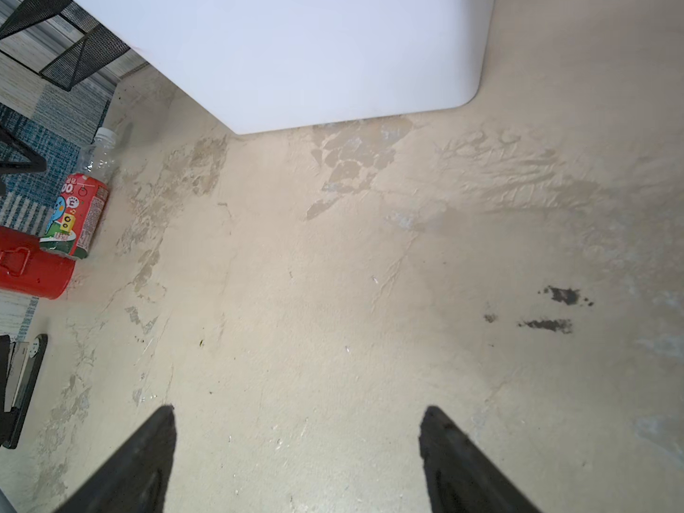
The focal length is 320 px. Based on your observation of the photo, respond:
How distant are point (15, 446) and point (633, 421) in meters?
0.682

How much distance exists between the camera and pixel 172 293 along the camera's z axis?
1.150ft

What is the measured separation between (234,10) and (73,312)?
482mm

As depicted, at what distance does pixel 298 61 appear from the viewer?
239 millimetres

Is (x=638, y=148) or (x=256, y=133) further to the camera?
(x=256, y=133)

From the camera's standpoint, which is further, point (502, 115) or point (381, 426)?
point (502, 115)

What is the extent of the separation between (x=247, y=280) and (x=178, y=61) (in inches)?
7.65

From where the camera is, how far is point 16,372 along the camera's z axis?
41.8 centimetres

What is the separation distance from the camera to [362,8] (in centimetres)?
19.0

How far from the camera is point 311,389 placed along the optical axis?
0.245 metres

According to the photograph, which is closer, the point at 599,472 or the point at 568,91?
the point at 599,472

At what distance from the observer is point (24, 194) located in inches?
21.01

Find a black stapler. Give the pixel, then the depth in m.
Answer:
(10, 390), 0.410 m

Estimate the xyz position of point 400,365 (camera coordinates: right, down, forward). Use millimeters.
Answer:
(37, 68, 223)

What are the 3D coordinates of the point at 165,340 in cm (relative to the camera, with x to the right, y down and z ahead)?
(-19.9, 8.8, 33.4)

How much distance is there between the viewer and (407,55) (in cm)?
21.7

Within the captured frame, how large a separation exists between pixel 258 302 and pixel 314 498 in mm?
148

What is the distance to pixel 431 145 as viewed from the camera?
0.261 m
